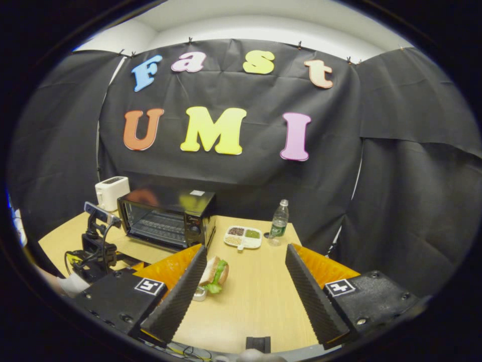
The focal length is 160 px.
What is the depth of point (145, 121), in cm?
78.0
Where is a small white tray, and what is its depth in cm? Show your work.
Location: (237, 240)
Edges: (224, 235), (261, 241)
Span in pixels = sqrt((261 - 224)^2 + (241 - 235)^2) = 37 px
Physical span: about 15.8 cm
Depth = focal length * physical span / span in pixels = 160 * 15.8 / 37 = 68.3 cm
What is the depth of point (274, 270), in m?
0.467
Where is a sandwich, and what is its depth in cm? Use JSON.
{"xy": [217, 269], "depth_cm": 36.4}
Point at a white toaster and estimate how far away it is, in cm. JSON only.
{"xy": [112, 189], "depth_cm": 65.2}
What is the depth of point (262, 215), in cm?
90.3
